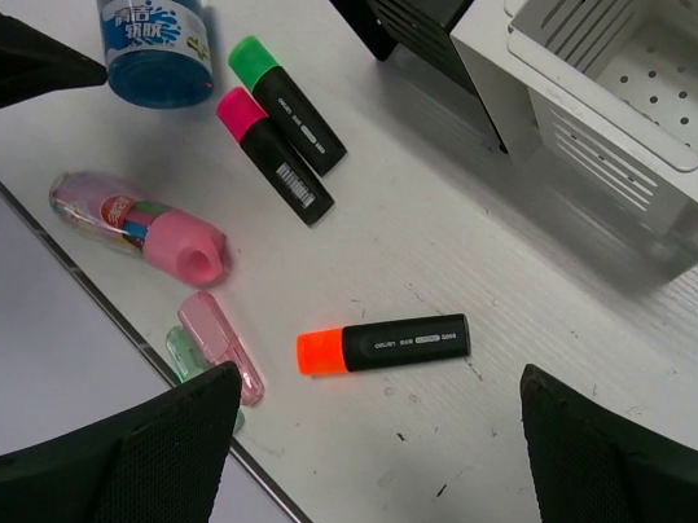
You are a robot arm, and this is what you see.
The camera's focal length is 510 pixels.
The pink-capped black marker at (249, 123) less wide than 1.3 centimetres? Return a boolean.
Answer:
False
